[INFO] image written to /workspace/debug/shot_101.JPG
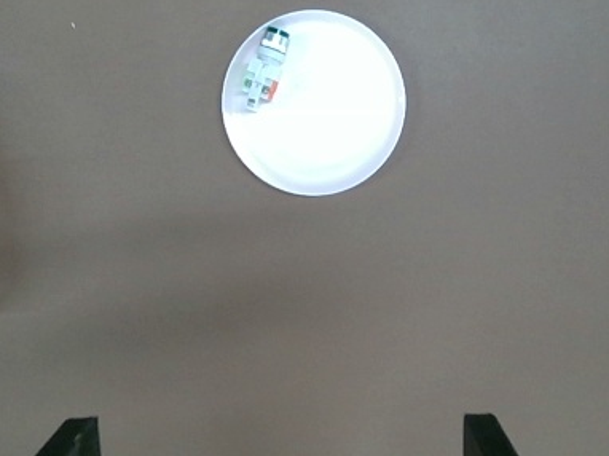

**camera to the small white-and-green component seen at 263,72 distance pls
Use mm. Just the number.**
599

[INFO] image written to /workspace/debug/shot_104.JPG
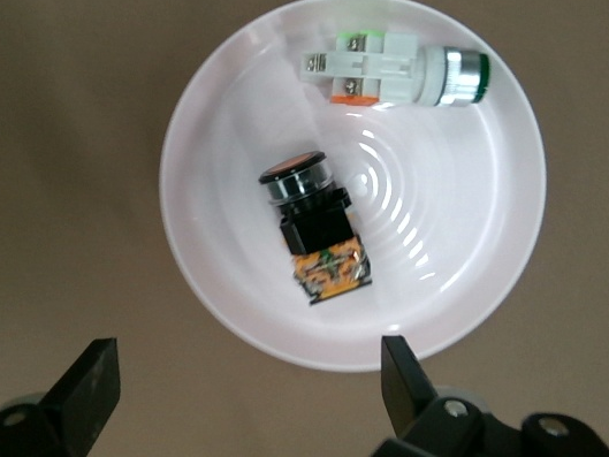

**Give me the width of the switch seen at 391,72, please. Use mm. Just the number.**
31

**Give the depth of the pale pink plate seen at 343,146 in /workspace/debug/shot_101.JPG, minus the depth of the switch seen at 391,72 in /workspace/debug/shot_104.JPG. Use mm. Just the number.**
444

